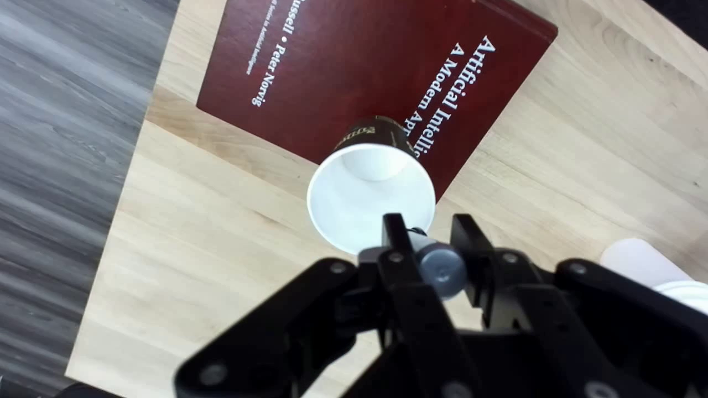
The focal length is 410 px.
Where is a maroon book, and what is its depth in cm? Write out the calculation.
Location: (323, 64)
Edges: (220, 26), (503, 108)
Size in the image = √((503 − 220)² + (108 − 26)²) = 295 px
Real size ≈ 24.5 cm
Depth = focal length × real size ÷ size in the image = 410 × 24.5 ÷ 295 = 34.1 cm
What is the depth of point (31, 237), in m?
1.655
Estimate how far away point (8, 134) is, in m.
1.432
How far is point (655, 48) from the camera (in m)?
0.351
